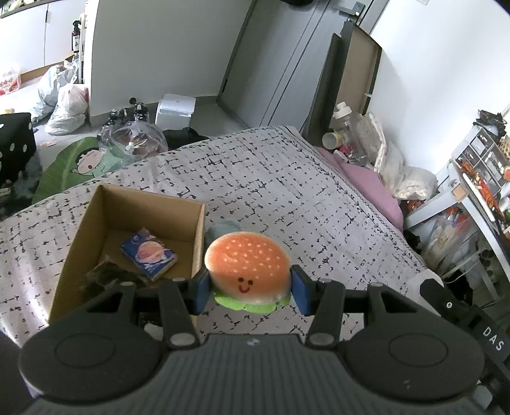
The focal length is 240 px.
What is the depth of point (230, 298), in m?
0.119
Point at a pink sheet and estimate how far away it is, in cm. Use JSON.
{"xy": [366, 182], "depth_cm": 64.9}
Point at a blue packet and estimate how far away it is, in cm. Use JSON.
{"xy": [148, 254], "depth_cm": 29.5}
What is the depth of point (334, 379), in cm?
4.3
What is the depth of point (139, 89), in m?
1.106
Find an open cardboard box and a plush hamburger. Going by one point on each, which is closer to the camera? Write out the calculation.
Open cardboard box: pixel (96, 223), depth ≈ 26.9 cm
Plush hamburger: pixel (248, 271), depth ≈ 11.7 cm
Depths: 11.7 < 26.9
Answer: plush hamburger
